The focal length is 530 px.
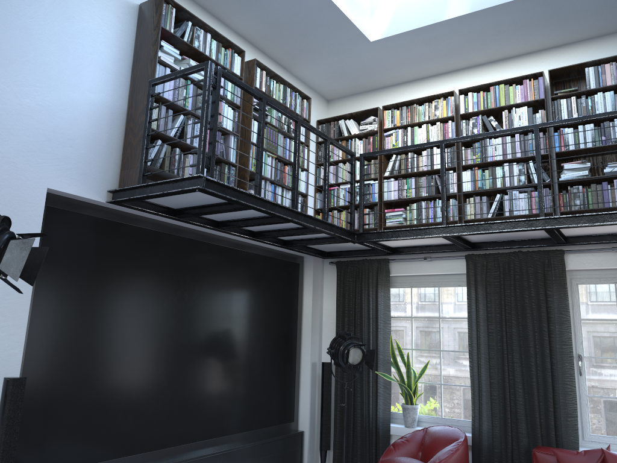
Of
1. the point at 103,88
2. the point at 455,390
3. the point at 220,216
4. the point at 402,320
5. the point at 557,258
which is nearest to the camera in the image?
the point at 103,88

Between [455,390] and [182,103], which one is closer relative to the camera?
[182,103]

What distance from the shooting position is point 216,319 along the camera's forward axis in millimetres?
5022

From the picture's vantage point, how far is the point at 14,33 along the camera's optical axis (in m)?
3.51

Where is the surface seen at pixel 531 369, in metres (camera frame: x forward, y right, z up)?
(4.96, 2.07, -1.48)

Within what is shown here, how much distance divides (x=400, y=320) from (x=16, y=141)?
4.25 m

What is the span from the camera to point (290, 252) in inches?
242

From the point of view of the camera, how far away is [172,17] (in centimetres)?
441

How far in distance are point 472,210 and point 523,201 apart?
0.51m

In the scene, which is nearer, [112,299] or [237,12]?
[112,299]

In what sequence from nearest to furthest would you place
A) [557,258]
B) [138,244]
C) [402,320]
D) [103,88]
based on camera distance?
[103,88]
[138,244]
[557,258]
[402,320]

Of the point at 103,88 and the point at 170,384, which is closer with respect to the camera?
the point at 103,88

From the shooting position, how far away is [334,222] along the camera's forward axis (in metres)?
6.30

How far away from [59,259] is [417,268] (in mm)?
3663

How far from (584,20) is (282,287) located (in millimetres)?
4067

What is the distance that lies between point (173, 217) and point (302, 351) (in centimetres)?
257

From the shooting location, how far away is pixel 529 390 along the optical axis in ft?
16.3

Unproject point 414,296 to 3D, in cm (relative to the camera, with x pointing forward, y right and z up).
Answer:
(601, 119, -97)

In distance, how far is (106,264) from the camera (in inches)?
160

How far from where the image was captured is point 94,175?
3.92 m

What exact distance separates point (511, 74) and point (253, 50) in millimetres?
2802

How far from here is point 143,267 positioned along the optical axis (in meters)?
4.36

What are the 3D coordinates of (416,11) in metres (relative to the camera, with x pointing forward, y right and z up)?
(5.37, 1.09, 2.00)
